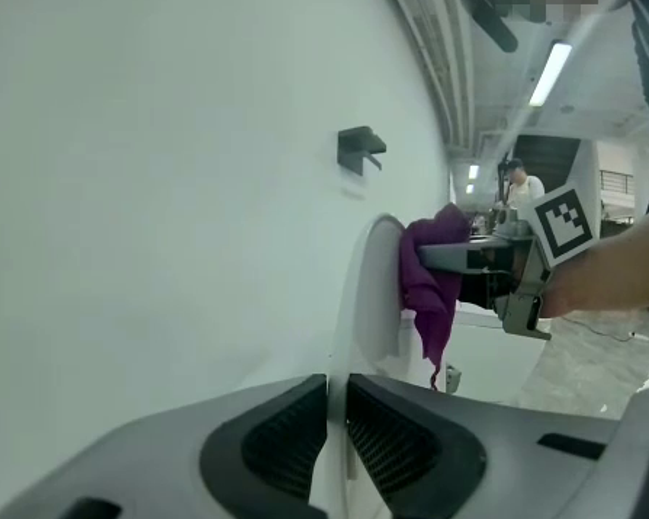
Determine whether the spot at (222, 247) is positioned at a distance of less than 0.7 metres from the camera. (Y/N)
Y

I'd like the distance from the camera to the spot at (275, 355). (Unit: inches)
approximately 17.9 inches

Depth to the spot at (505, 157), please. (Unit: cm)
approximately 339.1 centimetres

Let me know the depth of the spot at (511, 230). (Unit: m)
approximately 0.185 metres

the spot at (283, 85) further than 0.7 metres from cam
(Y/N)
N

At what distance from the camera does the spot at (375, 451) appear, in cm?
approximately 7.8 centimetres

